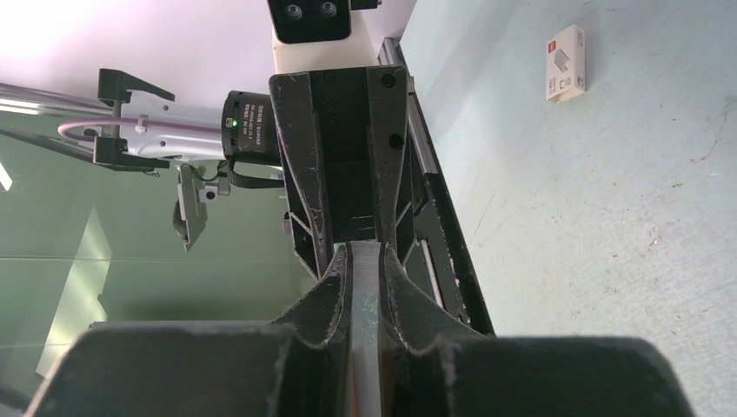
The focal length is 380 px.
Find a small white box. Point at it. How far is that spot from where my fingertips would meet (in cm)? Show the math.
Where the fingertips would meet: at (367, 251), depth: about 14.9 cm
Small white box: at (567, 45), depth: about 30.7 cm
Forward = object depth - fingertip depth = 30.7 - 14.9 = 15.8 cm
Right of the fingertips: about 16.3 cm
Down from the fingertips: about -15.1 cm
Total distance = sqrt(forward^2 + right^2 + down^2) = sqrt(15.8^2 + 16.3^2 + (-15.1)^2) = 27.3 cm
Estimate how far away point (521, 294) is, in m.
0.36
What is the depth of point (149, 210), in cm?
149.3
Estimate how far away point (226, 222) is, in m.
1.61
